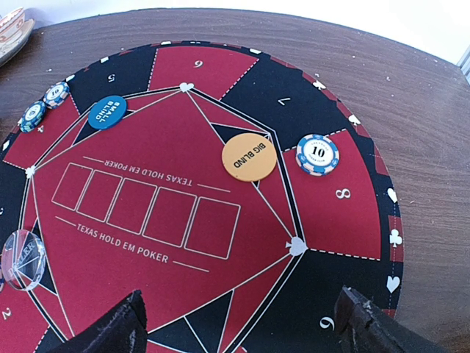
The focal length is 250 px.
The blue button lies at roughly 0.247 meters from the camera.
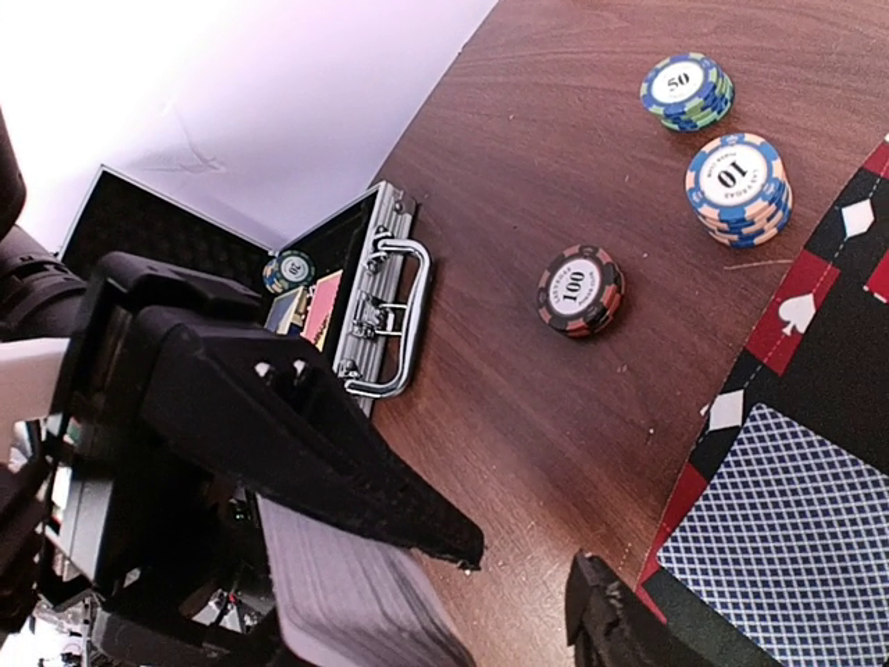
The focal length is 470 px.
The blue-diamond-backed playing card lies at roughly 0.108 meters from the camera.
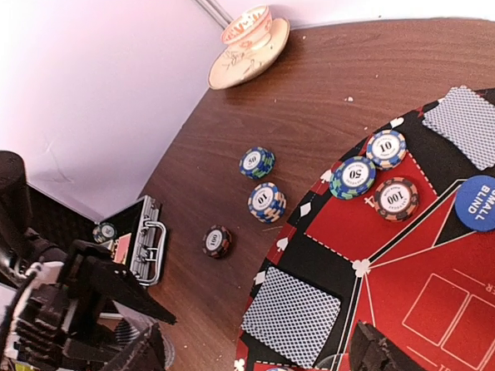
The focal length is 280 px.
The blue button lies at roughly 0.172 meters from the camera.
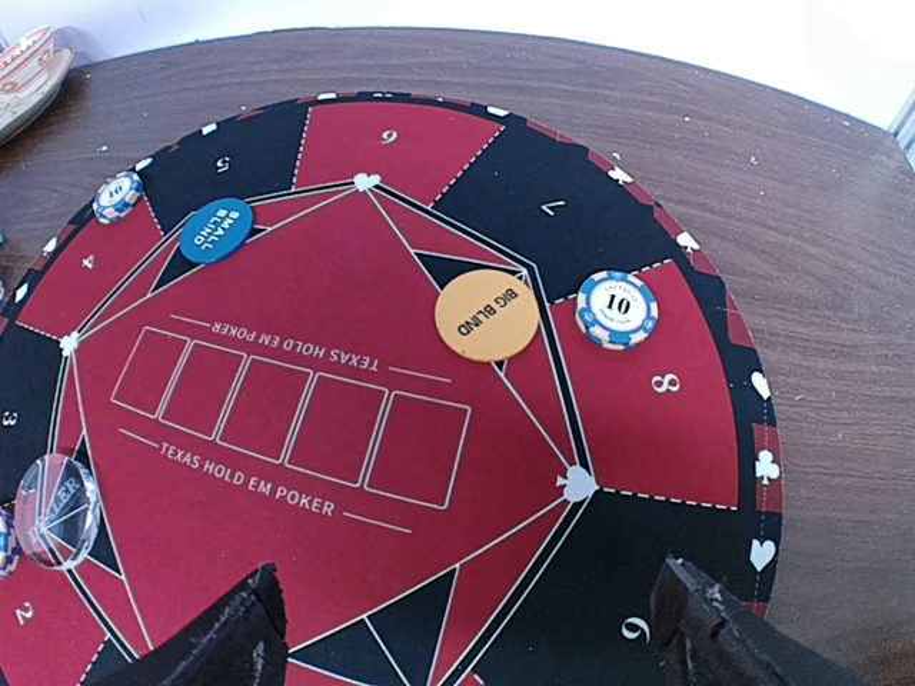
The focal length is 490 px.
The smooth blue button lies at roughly 0.255 meters from the camera.
